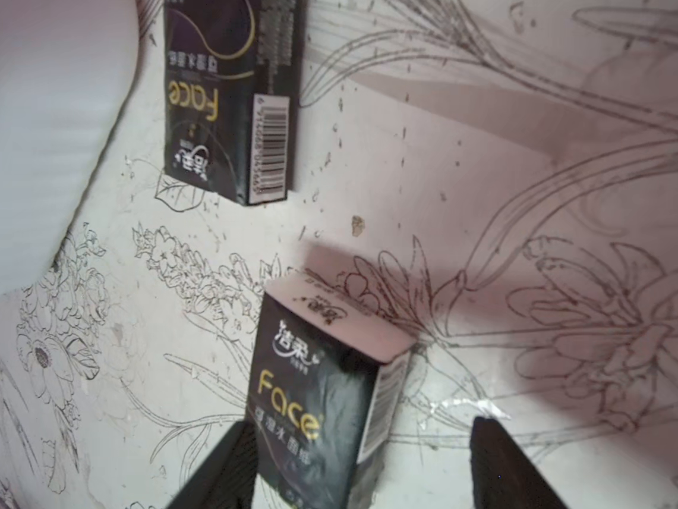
[request] What distance is the surface at column 630, row 370 from the camera at?
Options: 5 cm | 9 cm | 2 cm | 3 cm
[reply] 9 cm
[request] What distance is the surface at column 577, row 392 from the camera at?
Options: 19 cm | 10 cm
[reply] 10 cm
[request] What distance is the surface at column 538, row 11 from the camera at?
Options: 9 cm | 5 cm
[reply] 9 cm
